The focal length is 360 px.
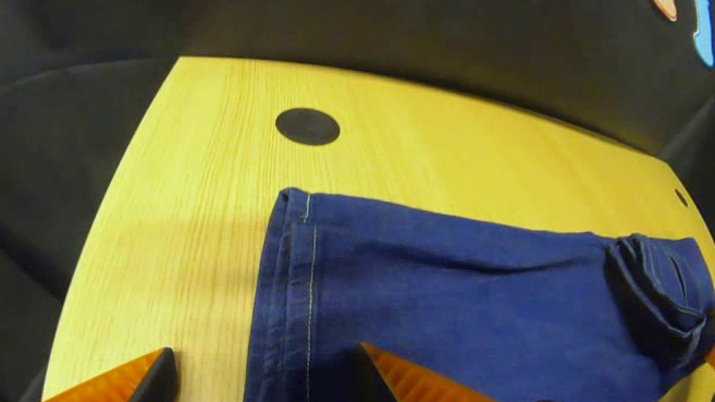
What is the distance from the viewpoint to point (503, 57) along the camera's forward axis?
0.362m

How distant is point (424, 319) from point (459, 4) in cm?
32.9

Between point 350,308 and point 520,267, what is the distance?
0.124 m

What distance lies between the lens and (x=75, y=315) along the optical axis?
0.388ft

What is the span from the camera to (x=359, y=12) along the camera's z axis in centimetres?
30.0

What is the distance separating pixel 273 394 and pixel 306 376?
0.017 meters

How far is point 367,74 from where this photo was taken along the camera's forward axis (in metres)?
0.375

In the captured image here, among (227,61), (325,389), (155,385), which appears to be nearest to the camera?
(155,385)

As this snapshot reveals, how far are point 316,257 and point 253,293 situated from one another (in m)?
0.039

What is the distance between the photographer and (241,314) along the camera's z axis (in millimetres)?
152

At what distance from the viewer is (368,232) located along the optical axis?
19.7cm

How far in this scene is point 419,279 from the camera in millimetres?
190

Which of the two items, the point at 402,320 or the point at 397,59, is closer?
the point at 402,320

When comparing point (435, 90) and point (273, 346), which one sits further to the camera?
point (435, 90)

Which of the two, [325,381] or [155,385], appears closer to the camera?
[155,385]

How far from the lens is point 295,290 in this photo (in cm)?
16.4

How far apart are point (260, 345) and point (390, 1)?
341 mm

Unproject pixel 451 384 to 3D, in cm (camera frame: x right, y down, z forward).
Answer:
(3.8, 7.3, 10.8)

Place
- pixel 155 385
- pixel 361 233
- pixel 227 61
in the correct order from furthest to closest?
pixel 227 61
pixel 361 233
pixel 155 385

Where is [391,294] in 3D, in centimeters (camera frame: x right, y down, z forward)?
(1.9, 5.5, 17.8)

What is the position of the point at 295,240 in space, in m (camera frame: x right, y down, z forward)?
(-0.033, 0.024, 0.185)

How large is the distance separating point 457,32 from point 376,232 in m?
0.282

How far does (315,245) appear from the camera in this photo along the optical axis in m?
0.184
